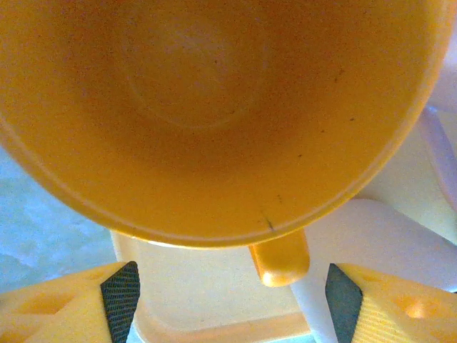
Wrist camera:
how far do the fingers have to go forward to get to the yellow cup at x=214, y=107
Answer in m. Roughly is fine. Tell me briefly.
Approximately 0.06 metres.
For the fingers to point straight at the yellow cup at x=214, y=107, how much horizontal and vertical travel is needed? Answer in m. Roughly is fine. Tell me briefly.
Just 0.01 metres to the left and 0.03 metres up.
